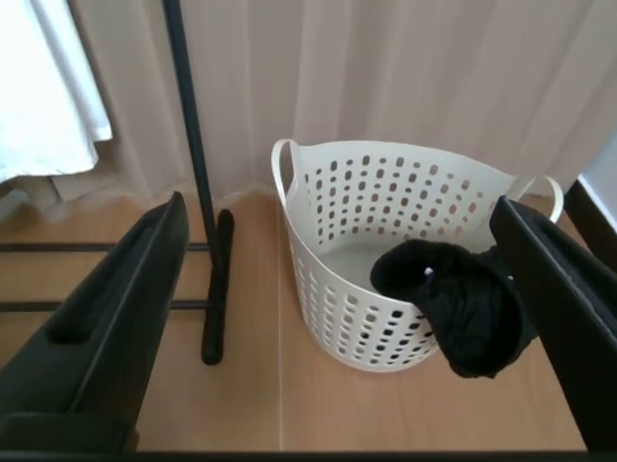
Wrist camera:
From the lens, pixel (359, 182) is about 34.4 inches away.
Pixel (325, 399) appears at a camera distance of 31.3 inches.
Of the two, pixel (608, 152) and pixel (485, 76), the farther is pixel (608, 152).
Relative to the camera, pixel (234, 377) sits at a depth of 32.1 inches.
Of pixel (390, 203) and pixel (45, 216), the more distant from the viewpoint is pixel (45, 216).
